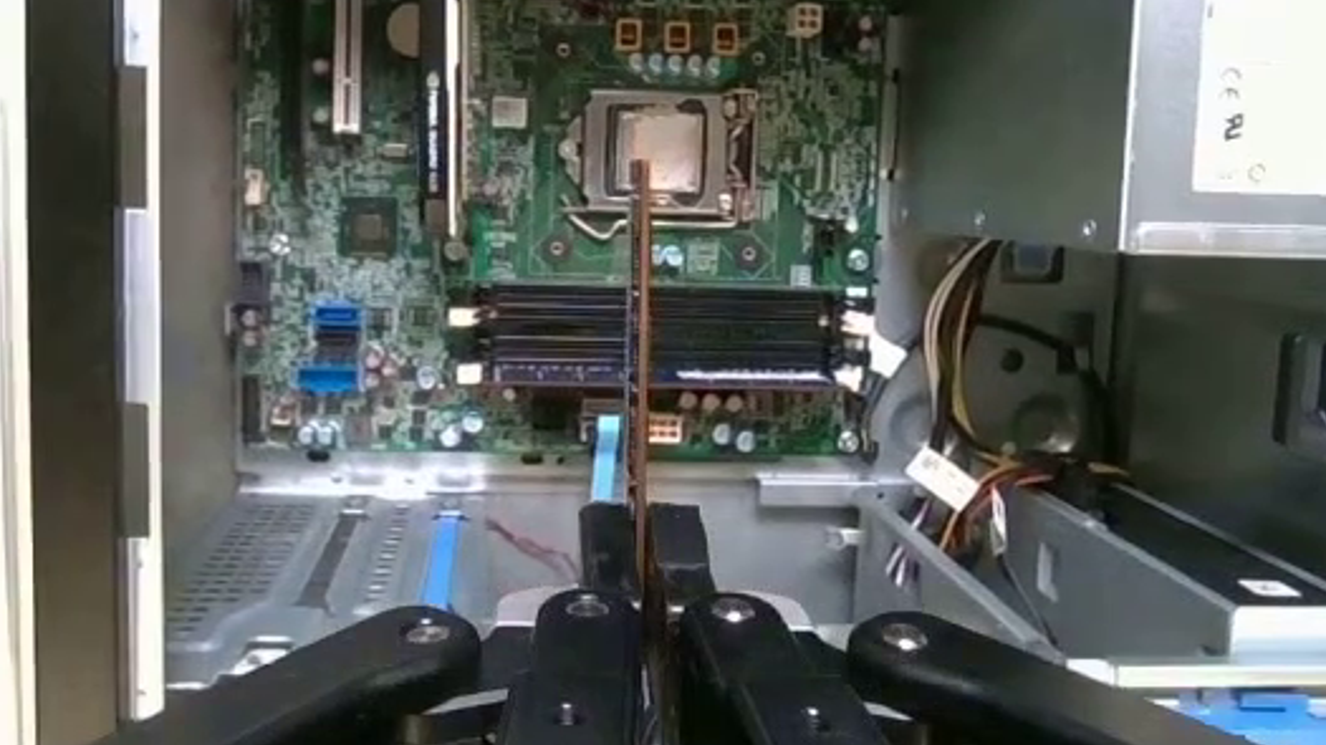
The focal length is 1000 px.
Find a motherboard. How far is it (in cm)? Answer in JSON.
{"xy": [503, 34], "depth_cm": 37.8}
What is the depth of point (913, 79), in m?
0.383
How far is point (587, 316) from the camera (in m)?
0.383
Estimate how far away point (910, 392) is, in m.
0.409
